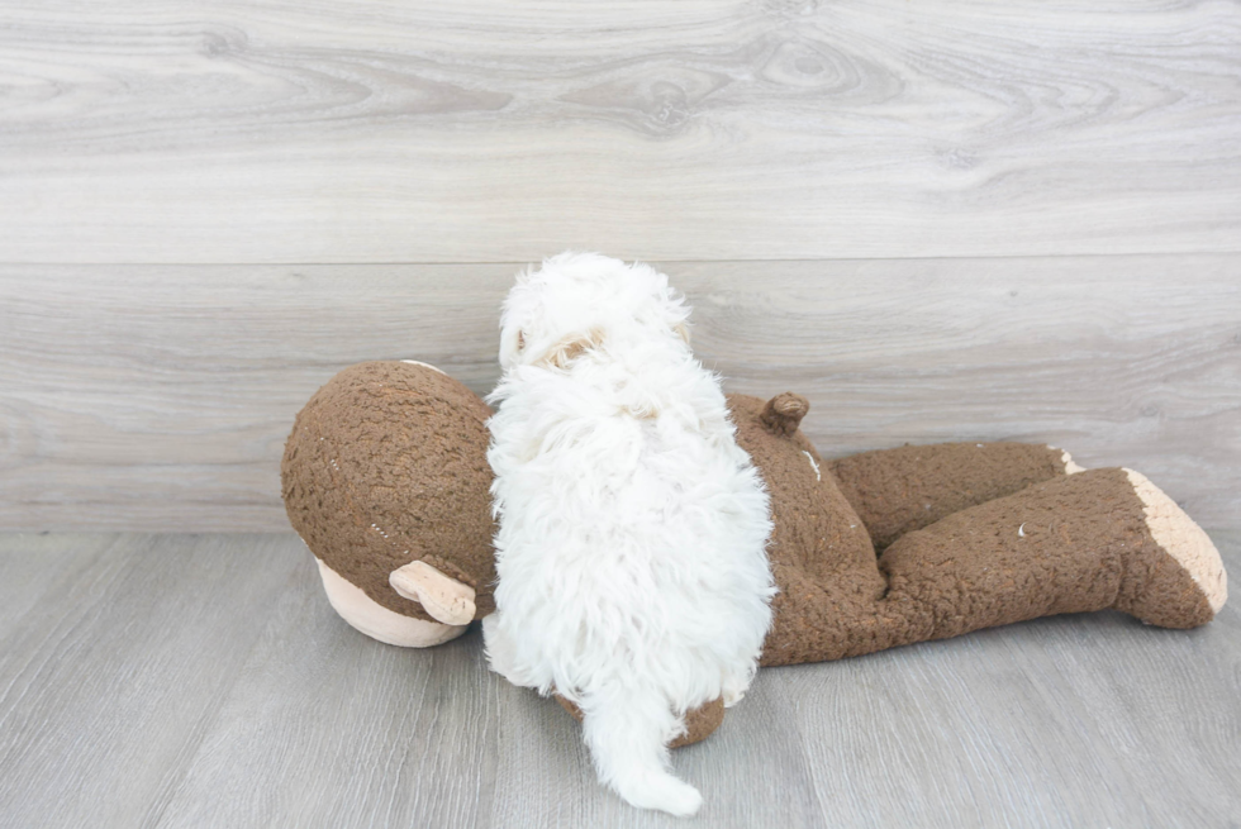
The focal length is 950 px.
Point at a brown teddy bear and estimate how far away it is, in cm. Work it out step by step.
Position in the image: (819, 546)
Edges: (288, 495), (1218, 565)
Span in the image = sqrt((1218 - 288)^2 + (565 - 495)^2) = 933 px
Real span: about 56.5 cm
Distance from the camera = focal length * real span / span in the image = 950 * 56.5 / 933 = 57.5 cm
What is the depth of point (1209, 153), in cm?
63.9
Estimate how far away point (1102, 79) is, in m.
0.625
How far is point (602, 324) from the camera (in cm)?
53.3
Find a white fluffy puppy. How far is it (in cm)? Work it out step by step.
Position in the image: (621, 519)
Edges: (586, 253), (662, 808)
Span in the image = sqrt((662 - 586)^2 + (808 - 253)^2) = 560 px
Real span: about 29.6 cm
Distance from the camera = focal length * real span / span in the image = 950 * 29.6 / 560 = 50.2 cm
